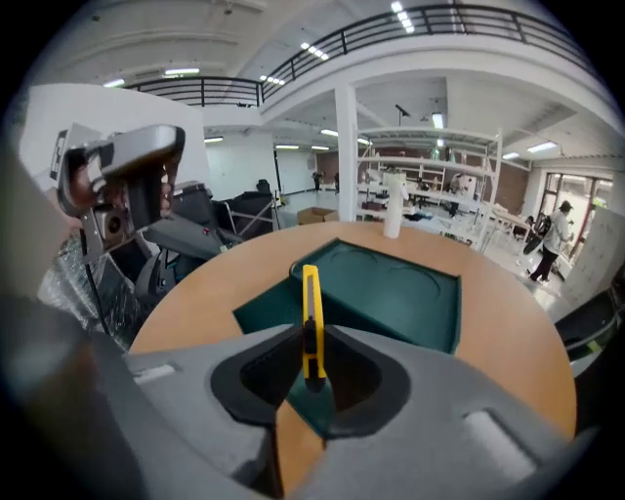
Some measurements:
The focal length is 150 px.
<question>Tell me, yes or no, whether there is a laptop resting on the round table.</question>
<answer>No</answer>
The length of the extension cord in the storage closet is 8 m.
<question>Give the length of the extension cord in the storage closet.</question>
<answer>8 m</answer>
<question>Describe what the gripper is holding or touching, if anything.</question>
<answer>The gripper is holding a narrow yellow and dark object upright between its black fingertips.</answer>
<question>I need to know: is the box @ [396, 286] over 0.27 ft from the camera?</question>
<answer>Yes</answer>
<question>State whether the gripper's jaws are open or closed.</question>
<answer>Closed on an object</answer>
